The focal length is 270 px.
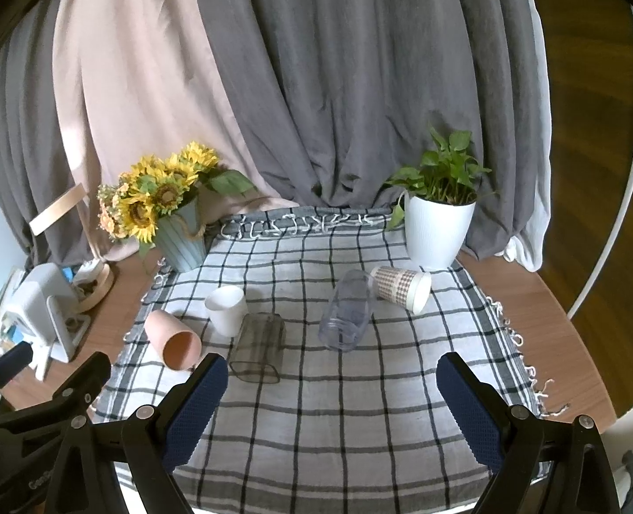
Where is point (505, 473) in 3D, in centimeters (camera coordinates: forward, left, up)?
(3.6, -4.5, -5.1)

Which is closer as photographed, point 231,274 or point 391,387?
point 391,387

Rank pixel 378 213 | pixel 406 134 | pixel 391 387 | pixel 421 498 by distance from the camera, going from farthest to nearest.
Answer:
1. pixel 378 213
2. pixel 406 134
3. pixel 391 387
4. pixel 421 498

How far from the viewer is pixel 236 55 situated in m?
0.418

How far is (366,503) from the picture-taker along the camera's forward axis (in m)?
0.205

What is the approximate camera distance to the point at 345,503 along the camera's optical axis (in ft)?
0.683

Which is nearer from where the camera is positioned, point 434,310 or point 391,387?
point 391,387

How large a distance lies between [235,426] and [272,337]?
0.481 ft

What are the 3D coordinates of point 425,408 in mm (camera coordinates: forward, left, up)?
(296, -142, -198)

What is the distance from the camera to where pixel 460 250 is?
568 mm

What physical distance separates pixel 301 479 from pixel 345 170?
571 millimetres

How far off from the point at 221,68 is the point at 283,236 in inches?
17.68

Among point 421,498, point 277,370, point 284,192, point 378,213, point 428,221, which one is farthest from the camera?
point 284,192

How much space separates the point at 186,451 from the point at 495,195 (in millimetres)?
600

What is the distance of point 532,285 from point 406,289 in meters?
0.335

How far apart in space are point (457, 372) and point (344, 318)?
0.293 meters

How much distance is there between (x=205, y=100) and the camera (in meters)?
0.504

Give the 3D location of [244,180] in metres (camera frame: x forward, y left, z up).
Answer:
(0.572, 0.160, 0.172)

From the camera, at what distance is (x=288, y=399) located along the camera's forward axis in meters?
0.331

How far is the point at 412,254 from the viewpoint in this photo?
539 millimetres

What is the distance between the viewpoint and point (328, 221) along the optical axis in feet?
2.155

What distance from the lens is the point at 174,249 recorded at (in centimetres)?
54.0

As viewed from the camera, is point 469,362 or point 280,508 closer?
point 280,508
